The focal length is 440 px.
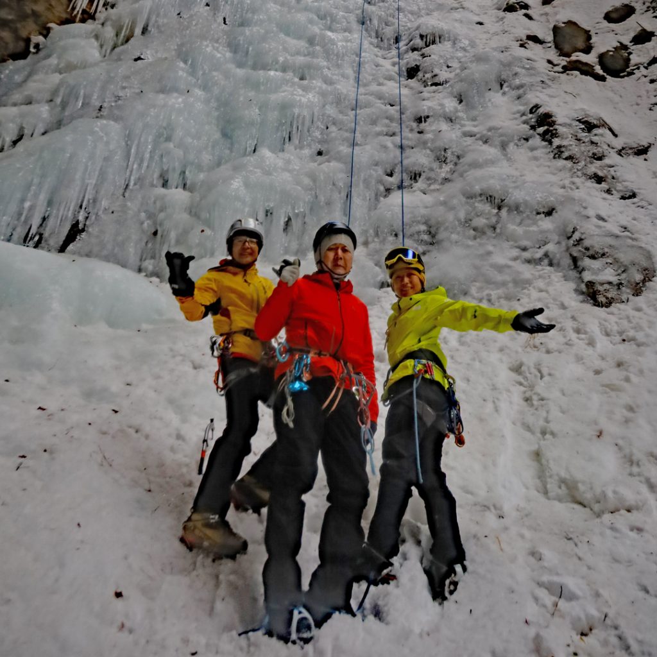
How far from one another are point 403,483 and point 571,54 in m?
8.96

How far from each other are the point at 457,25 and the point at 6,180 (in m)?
8.47

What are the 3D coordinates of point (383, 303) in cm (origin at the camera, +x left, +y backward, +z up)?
(-66, -522, 29)

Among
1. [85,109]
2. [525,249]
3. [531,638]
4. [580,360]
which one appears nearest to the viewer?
[531,638]

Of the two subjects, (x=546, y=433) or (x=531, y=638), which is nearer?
(x=531, y=638)

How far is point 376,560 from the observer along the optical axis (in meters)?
2.32

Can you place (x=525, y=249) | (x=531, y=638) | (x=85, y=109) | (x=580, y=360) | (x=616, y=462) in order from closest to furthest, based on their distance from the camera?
1. (x=531, y=638)
2. (x=616, y=462)
3. (x=580, y=360)
4. (x=525, y=249)
5. (x=85, y=109)

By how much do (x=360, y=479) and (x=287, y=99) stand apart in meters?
6.62

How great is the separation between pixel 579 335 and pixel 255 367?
313 cm

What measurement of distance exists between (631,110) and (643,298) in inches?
181

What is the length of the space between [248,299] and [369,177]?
13.9 ft

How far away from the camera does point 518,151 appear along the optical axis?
620 centimetres

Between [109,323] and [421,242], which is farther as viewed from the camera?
[421,242]

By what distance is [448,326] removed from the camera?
9.15ft

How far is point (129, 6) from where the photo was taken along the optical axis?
8.12 meters

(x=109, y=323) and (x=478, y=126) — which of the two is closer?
(x=109, y=323)

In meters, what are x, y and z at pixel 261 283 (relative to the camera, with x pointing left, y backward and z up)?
(0.48, -3.12, 0.32)

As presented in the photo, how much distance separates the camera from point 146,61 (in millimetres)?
7352

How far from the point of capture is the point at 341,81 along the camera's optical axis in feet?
25.8

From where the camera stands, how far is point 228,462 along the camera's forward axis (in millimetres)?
2430

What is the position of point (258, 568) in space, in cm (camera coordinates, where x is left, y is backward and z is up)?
(38, -237, -129)

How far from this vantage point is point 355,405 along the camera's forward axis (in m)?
2.58

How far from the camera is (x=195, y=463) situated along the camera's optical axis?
3.06 m
